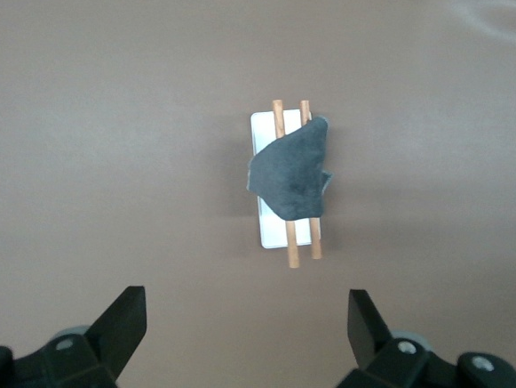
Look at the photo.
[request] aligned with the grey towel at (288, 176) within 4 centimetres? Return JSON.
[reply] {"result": false}
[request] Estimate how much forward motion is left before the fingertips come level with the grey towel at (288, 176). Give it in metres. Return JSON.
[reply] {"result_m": 0.325}
